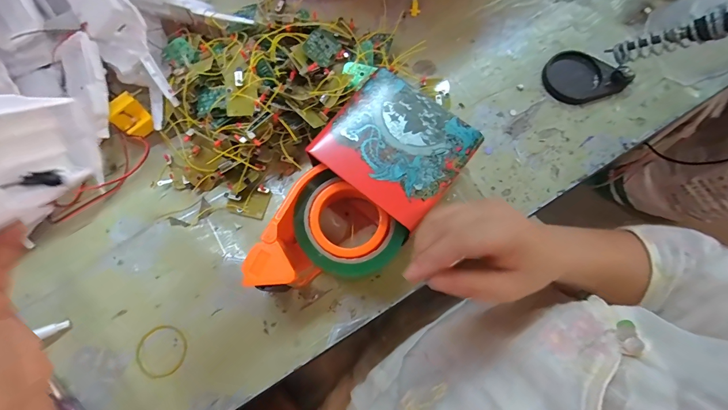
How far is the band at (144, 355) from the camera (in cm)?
34.7
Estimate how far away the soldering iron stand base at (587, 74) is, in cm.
40.9
